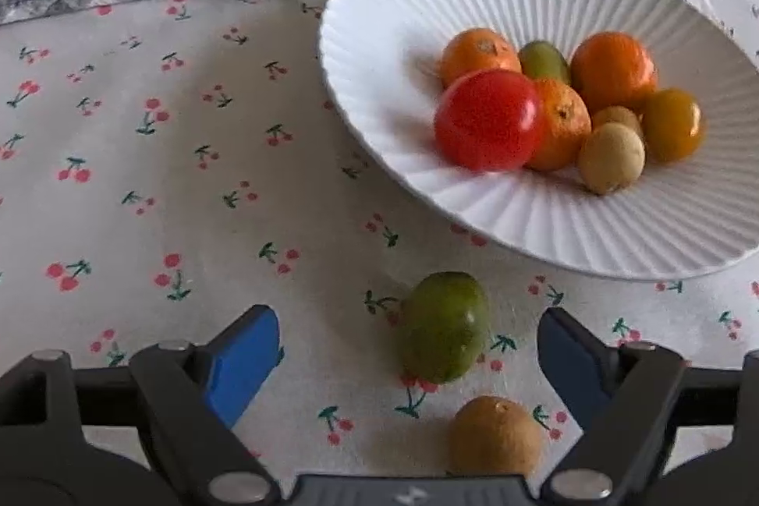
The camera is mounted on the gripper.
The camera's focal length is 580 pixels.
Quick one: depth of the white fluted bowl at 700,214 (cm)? Roughly 20.4 cm.
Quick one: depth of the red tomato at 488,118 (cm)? Roughly 19.2 cm.
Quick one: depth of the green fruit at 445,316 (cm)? Roughly 17.1 cm.
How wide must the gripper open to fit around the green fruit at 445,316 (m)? Roughly 0.027 m.
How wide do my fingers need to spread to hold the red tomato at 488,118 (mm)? Roughly 37 mm.
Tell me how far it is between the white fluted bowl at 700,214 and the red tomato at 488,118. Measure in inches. Roughly 3.6 in.
